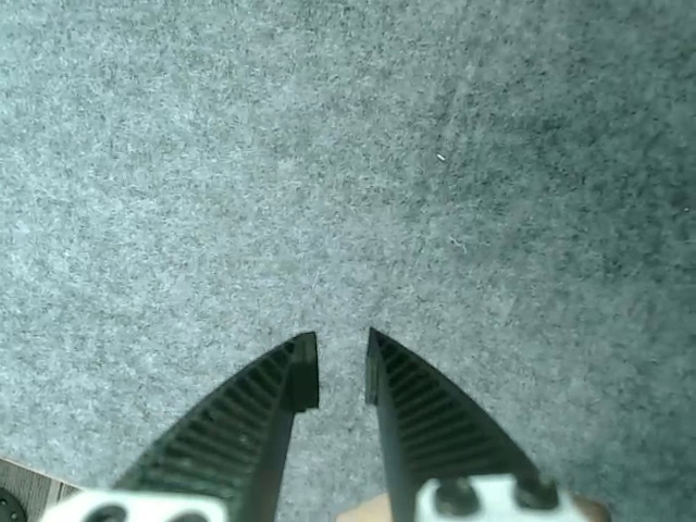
At what distance from the camera does the point at (576, 421) appear? A rough figure will do.
Answer: about 22 cm
I need the actual distance from the point at (576, 421) to the point at (70, 193), not the on-screen one. A rough figure will do.
Answer: about 25 cm
depth of the point at (644, 315)
A rough figure will do.
Answer: about 21 cm
From the camera, how far is the point at (470, 23)? A rough figure will do.
Answer: about 20 cm
At what distance from the camera does the point at (70, 193) appear? A rough figure will do.
Answer: about 23 cm
Work out how far the point at (109, 32) is from the point at (644, 315). A rough figure will do.
Answer: about 26 cm
Figure out whether the point at (21, 324) or the point at (456, 223) is nearer the camera.
Answer: the point at (456, 223)
Guess how far the point at (109, 32) is from the lens. A rough figure will do.
Answer: about 21 cm
